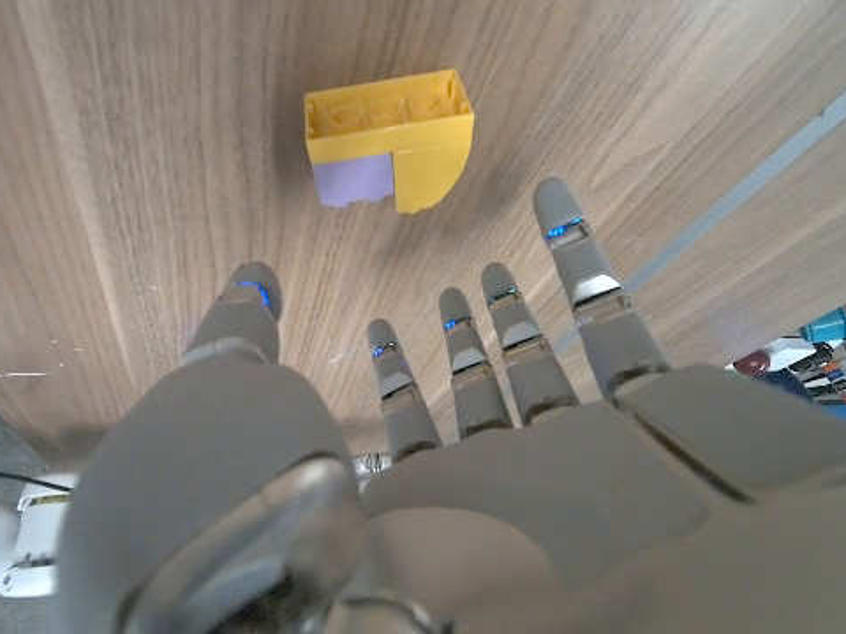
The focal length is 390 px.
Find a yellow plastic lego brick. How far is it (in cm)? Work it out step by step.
Location: (402, 117)
Opposite edges: (313, 160), (471, 134)
Size in the image = √((471 - 313)² + (160 - 134)²) = 160 px
Physical size ≈ 6.1 cm
Depth = focal length × physical size / size in the image = 390 × 6.1 / 160 = 14.9 cm
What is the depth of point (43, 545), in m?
0.342
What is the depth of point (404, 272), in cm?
25.7
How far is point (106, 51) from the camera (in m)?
0.141
